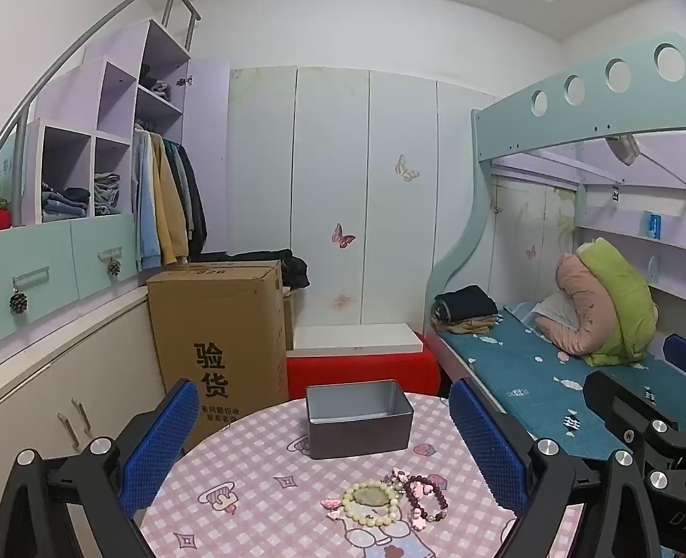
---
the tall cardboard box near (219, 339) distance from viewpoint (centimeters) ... 98.4
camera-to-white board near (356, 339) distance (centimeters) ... 158.4
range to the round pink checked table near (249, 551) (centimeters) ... 22.4
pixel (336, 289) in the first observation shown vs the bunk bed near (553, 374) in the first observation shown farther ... pixel (336, 289) in the first observation shown
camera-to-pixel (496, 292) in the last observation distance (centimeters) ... 183.3
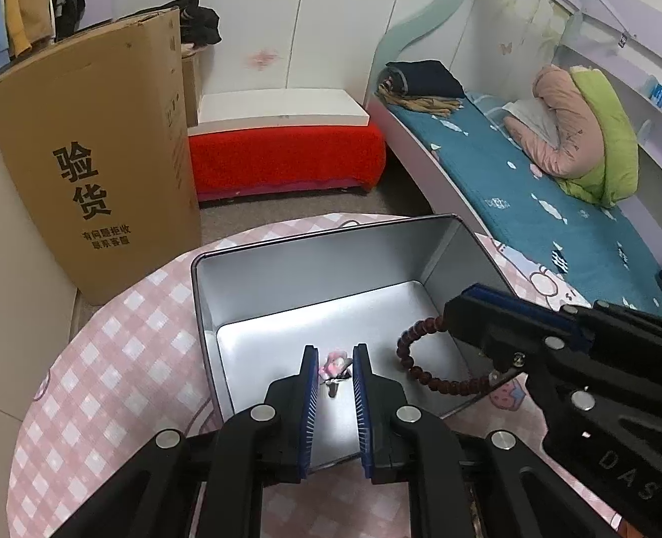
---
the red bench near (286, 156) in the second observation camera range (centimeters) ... 110.9
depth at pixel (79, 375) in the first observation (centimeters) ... 56.1
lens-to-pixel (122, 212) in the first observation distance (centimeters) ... 98.3
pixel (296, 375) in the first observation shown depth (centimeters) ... 143.2
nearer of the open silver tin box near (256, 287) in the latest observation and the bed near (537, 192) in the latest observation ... open silver tin box
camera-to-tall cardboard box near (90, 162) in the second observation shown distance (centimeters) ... 51.3
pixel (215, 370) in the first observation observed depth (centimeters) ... 100.9
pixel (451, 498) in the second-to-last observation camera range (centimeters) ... 30.3
